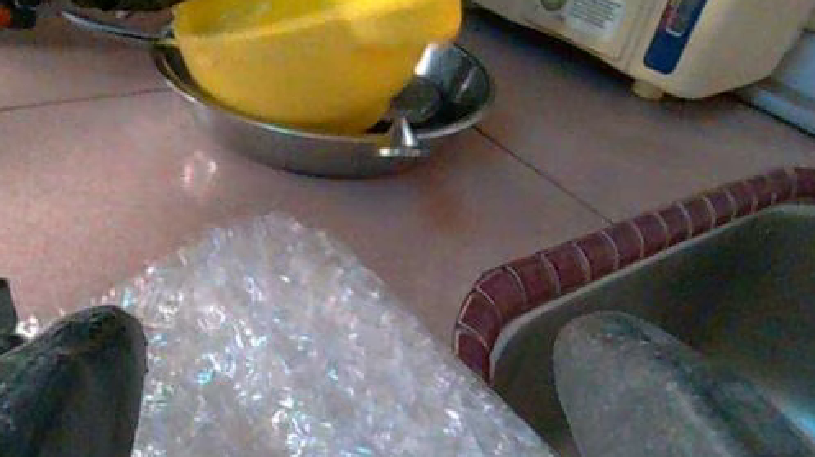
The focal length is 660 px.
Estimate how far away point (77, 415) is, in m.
0.07
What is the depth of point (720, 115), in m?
0.39
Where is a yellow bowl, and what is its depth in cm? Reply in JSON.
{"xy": [309, 45], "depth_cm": 24.9}
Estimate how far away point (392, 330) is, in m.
0.17
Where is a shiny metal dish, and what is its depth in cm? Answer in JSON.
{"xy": [446, 100], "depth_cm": 33.0}
